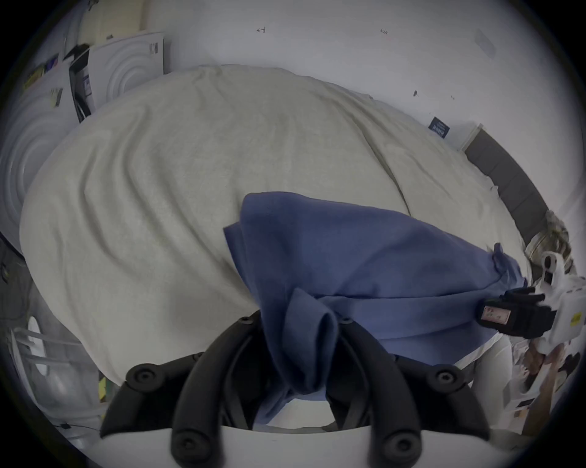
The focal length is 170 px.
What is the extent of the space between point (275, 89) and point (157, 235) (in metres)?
0.441

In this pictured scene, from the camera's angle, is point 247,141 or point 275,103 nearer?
point 247,141

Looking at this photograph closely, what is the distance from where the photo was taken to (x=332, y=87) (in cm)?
54.1

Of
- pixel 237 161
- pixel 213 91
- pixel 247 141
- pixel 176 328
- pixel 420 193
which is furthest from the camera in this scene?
pixel 213 91

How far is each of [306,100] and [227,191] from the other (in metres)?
0.339

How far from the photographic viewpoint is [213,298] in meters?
0.104

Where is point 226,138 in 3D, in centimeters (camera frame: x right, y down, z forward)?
(-8.3, -11.9, 18.7)

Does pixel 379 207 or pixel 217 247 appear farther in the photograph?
pixel 379 207

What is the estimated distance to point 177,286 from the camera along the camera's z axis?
0.101 meters

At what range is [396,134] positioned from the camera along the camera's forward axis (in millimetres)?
360

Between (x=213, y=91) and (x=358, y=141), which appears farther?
(x=213, y=91)

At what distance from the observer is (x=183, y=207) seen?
13.0cm

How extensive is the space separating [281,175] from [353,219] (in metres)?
0.085

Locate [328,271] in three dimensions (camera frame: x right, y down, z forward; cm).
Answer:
(2.6, 2.7, 12.1)

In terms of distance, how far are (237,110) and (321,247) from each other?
0.270m

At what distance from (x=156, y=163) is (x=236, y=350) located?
20.2 cm

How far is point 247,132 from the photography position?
0.201 m

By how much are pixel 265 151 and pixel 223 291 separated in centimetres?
15.5

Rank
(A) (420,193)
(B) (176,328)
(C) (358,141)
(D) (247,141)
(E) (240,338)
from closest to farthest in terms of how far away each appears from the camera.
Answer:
(E) (240,338), (B) (176,328), (D) (247,141), (A) (420,193), (C) (358,141)

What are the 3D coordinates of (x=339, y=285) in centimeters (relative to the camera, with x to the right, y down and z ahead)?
(3.5, 3.8, 12.2)

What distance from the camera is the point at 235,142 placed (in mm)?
186

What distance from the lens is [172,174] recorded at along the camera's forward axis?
5.66 inches

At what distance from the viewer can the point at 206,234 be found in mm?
124
